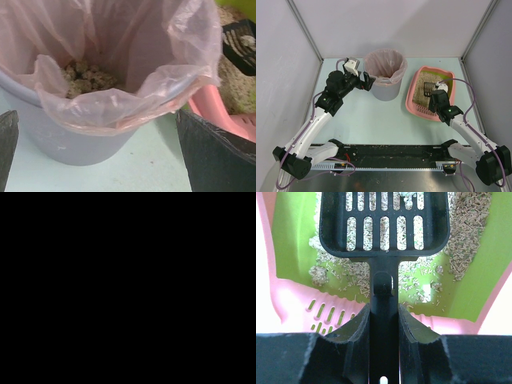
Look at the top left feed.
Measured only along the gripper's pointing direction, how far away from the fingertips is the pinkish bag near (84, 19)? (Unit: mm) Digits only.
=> 239
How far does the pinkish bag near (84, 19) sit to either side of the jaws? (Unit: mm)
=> 20 to the left
